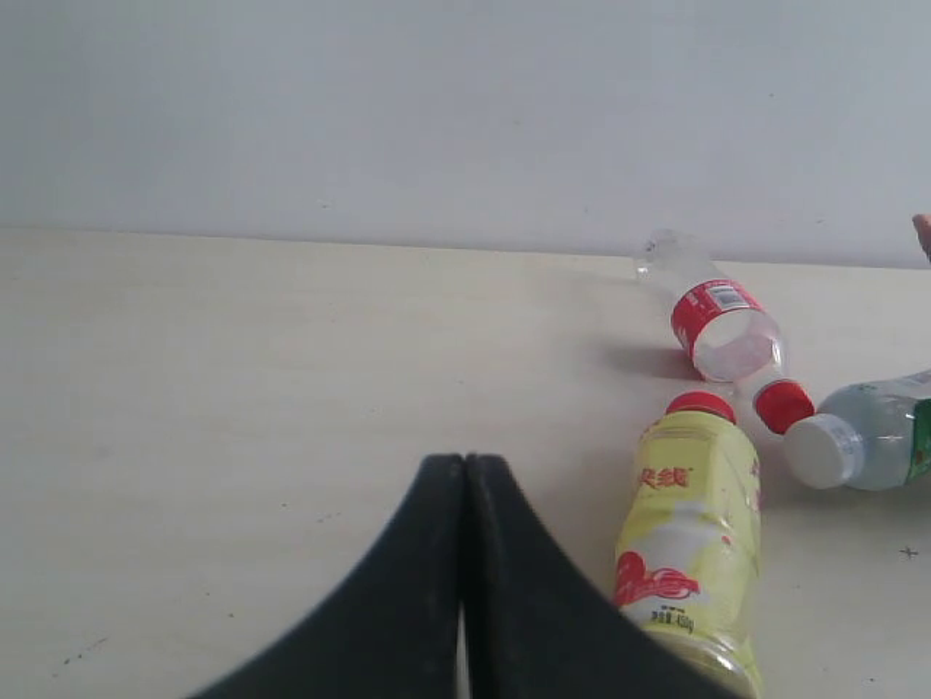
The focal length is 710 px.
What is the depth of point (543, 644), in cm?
6.6
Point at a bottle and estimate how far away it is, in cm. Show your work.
Position in the image: (687, 552)
Edge pixels: (617, 544), (758, 544)
Size in pixels = 758 - 617 = 141 px
Actual size ≈ 6.2 cm
Depth = focal length * actual size / size in pixels = 710 * 6.2 / 141 = 31.2 cm
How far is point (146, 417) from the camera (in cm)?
43.6
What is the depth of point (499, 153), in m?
0.66
